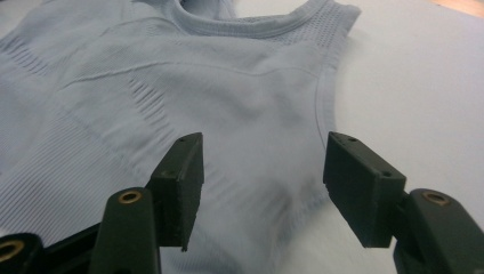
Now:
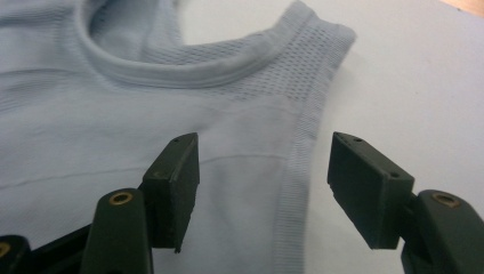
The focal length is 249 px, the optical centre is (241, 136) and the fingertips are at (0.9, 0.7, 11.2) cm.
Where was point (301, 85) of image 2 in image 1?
[325, 38]
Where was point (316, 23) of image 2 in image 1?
[333, 3]
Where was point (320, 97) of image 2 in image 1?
[338, 47]
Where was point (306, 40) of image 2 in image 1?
[327, 11]
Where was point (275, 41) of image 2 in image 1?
[308, 11]
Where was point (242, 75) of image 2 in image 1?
[287, 30]
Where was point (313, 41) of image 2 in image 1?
[332, 12]
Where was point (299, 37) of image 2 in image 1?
[323, 9]
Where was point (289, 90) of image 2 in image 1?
[318, 40]
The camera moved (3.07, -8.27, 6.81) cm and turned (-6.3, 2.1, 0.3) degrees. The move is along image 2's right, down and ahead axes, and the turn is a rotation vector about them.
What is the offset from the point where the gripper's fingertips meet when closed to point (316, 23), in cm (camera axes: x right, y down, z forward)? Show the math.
In image 1: (333, 3)
Lens distortion: small
Corrected for the turn = (333, 3) rotated by (6.3, -2.1, -0.3) degrees = (328, -33)
Parallax in y = -33 − 23 = -56 px
Pixels from centre = -33 − 136 = -169 px
Depth = (focal length × move down − pixels from centre × move ahead) ÷ parallax = (249 × (-8.27) − (-169) × 6.81) ÷ (-56) = (-2059.23 − (-1150.89)) ÷ (-56) = -908.34 ÷ (-56) = 16.2 cm
Right of the camera = (x − centre x) × depth ÷ focal length = (316 − 241) × 16.2 ÷ 249 = 4.9 cm
Down from the camera = (y − centre y) × depth ÷ focal length = (23 − 136) × 16.2 ÷ 249 = -7.4 cm
From the fingertips = (right, down, depth) − fingertips = (4.9, -7.4, 16.2) − (0.9, 0.7, 11.2) = (4.0, -8.1, 5.0) cm
If I closed now, would that point be between the fingertips? no
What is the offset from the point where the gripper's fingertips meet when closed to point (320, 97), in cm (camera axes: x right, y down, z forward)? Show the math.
In image 1: (338, 47)
Lens distortion: small
Corrected for the turn = (338, 47) rotated by (6.3, -2.1, -0.3) degrees = (331, 16)
Parallax in y = 16 − 97 = -81 px
Pixels from centre = 16 − 136 = -120 px
Depth = (focal length × move down − pixels from centre × move ahead) ÷ parallax = (249 × (-8.27) − (-120) × 6.81) ÷ (-81) = (-2059.23 − (-817.2)) ÷ (-81) = -1242.03 ÷ (-81) = 15.3 cm
Right of the camera = (x − centre x) × depth ÷ focal length = (320 − 241) × 15.3 ÷ 249 = 4.9 cm
Down from the camera = (y − centre y) × depth ÷ focal length = (97 − 136) × 15.3 ÷ 249 = -2.4 cm
From the fingertips = (right, down, depth) − fingertips = (4.9, -2.4, 15.3) − (0.9, 0.7, 11.2) = (4.0, -3.1, 4.1) cm
If I closed now, would that point be between the fingertips? no
